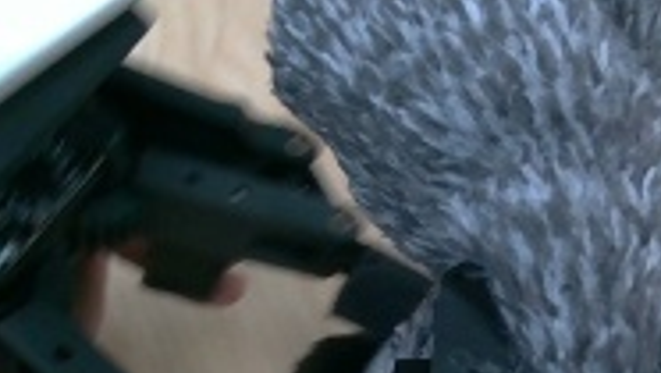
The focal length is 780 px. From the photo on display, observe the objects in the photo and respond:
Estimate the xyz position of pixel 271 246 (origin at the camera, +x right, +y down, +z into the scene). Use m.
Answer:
(-0.012, 0.014, 0.181)

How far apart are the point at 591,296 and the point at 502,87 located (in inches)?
0.95

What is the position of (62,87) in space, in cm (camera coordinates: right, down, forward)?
(-4.1, -1.5, 13.4)

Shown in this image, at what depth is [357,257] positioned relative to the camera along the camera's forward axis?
0.181 metres

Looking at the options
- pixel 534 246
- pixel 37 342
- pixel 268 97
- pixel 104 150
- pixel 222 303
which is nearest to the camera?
pixel 534 246

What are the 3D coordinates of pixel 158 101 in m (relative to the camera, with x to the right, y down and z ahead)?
(-0.035, -0.018, 0.179)

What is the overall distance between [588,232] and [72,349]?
0.105 m

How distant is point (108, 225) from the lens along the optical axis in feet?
0.554

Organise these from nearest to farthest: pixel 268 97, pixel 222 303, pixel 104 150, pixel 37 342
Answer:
pixel 37 342
pixel 104 150
pixel 222 303
pixel 268 97

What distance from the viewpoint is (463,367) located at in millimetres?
74

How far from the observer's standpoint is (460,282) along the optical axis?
0.086 m

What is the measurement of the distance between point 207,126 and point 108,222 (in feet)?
0.100

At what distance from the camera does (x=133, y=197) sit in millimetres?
172

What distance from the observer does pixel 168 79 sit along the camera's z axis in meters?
0.183

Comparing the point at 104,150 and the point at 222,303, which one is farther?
the point at 222,303

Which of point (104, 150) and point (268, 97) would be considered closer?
point (104, 150)

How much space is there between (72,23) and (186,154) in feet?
0.198

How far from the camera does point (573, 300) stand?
0.072 metres

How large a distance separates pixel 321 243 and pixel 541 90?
0.344 feet

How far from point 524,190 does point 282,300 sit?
20.2cm

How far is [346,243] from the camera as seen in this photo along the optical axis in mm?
179

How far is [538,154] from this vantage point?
0.256ft

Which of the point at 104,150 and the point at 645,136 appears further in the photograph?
the point at 104,150
